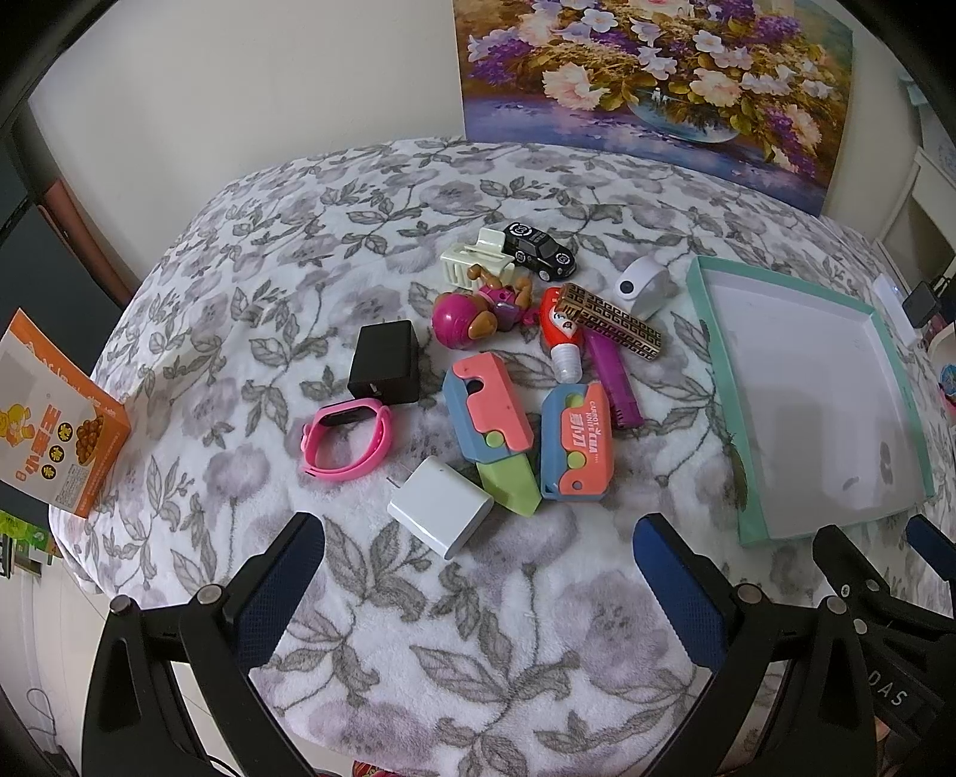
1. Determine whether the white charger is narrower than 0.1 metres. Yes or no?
Yes
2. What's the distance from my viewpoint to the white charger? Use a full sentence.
In this image, the depth of the white charger is roughly 0.187 metres.
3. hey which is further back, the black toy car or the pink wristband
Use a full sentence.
Of the black toy car and the pink wristband, the one with the larger depth is the black toy car.
